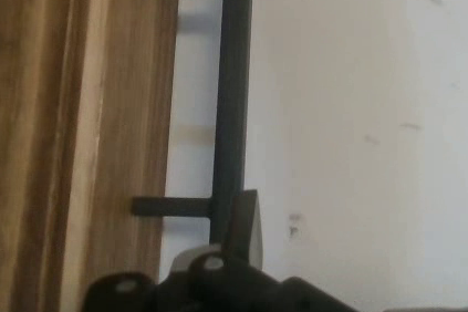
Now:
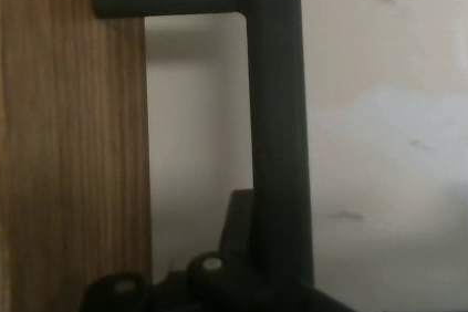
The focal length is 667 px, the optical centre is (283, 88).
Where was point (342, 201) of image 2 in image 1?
[405, 118]
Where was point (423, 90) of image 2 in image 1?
[457, 56]
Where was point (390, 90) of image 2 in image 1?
[437, 55]
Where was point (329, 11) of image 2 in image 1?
[403, 8]
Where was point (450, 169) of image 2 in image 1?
out of view
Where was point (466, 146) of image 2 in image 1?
out of view
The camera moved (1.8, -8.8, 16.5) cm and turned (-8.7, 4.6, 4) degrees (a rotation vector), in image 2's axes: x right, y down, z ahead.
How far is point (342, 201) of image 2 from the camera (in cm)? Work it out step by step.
In image 1: (405, 118)
Lens distortion: small
Corrected for the turn = (405, 118) rotated by (8.7, -4.6, -4) degrees = (349, 10)
Parallax in y = 10 - 201 = -191 px
Pixels from centre = 10 - 88 = -78 px
Depth = (focal length · move down - pixels from centre · move ahead) / parallax = (667 · (-8.8) - (-78) · 16.5) / (-191) = (-5869.6 - (-1287)) / (-191) = -4582.6 / (-191) = 24.0 cm
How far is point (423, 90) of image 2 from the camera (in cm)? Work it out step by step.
In image 1: (457, 56)
Lens distortion: small
Corrected for the turn = (457, 56) rotated by (8.7, -4.6, -4) degrees = (398, -56)
Parallax in y = -56 - 90 = -146 px
Pixels from centre = -56 - 88 = -144 px
Depth = (focal length · move down - pixels from centre · move ahead) / parallax = (667 · (-8.8) - (-144) · 16.5) / (-146) = (-5869.6 - (-2376)) / (-146) = -3493.6 / (-146) = 23.9 cm
